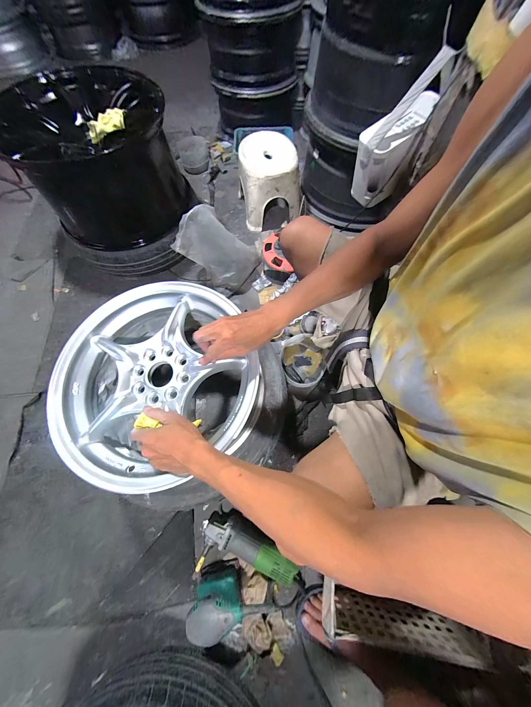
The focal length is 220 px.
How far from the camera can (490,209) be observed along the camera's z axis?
0.185 m

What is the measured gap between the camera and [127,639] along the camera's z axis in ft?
1.776

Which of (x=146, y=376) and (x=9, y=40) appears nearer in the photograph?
(x=146, y=376)

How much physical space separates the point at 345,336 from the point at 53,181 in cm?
90.1

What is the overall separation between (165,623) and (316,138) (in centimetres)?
152.7

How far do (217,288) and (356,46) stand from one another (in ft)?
2.417

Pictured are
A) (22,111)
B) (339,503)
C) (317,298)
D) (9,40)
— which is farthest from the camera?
(9,40)

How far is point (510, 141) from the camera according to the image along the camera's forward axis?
0.168 m

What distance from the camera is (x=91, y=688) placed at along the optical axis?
51.0 cm

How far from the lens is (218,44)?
0.892 m

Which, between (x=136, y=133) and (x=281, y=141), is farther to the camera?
(x=281, y=141)

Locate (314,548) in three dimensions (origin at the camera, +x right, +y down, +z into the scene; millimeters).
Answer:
(50, 201, 229)

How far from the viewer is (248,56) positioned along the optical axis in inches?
36.15

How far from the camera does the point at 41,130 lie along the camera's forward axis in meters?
0.638

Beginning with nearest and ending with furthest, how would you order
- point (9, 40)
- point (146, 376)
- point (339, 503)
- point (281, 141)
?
1. point (339, 503)
2. point (146, 376)
3. point (281, 141)
4. point (9, 40)

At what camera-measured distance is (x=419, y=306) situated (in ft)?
0.919

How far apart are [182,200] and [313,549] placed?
1167mm

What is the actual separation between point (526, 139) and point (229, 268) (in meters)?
0.750

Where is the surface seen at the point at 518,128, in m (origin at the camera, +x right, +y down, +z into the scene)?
(0.184, -0.163, 0.162)

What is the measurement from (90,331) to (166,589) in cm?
67.3

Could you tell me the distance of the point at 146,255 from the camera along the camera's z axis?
824 millimetres

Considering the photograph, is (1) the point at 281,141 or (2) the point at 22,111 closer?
(2) the point at 22,111

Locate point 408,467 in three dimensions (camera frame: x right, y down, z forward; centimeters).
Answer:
(21.9, 17.6, 34.3)
